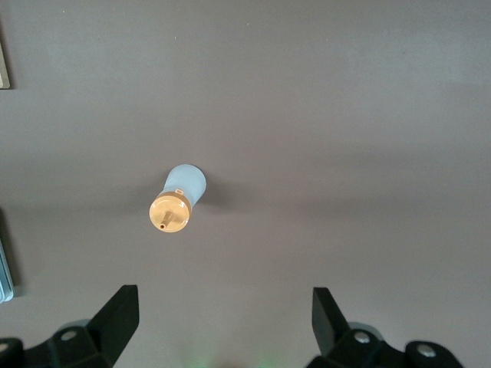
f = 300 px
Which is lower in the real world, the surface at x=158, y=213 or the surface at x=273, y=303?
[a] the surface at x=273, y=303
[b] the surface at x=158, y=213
a

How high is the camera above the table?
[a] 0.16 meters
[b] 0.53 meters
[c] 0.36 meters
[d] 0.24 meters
b

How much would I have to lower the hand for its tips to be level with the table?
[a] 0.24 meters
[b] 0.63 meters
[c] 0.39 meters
c

